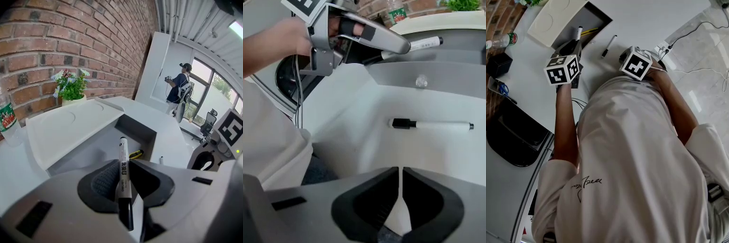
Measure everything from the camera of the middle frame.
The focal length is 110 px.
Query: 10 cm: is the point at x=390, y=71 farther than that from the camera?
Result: yep
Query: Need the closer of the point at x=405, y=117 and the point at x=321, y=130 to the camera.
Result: the point at x=405, y=117
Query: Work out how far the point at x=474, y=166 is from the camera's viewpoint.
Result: 6.6 cm
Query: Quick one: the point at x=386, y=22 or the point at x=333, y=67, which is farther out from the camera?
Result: the point at x=386, y=22
